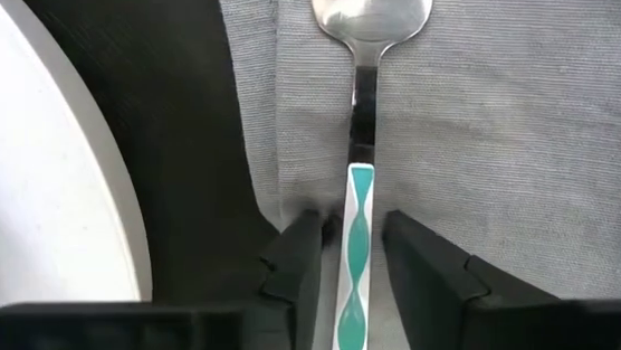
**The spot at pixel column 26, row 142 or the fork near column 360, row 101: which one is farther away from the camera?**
The spot at pixel column 26, row 142.

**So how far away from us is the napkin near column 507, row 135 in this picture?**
Approx. 94 mm.

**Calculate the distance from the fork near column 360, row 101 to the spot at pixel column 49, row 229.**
Approx. 112 mm.

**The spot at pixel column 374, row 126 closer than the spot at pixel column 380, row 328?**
Yes.

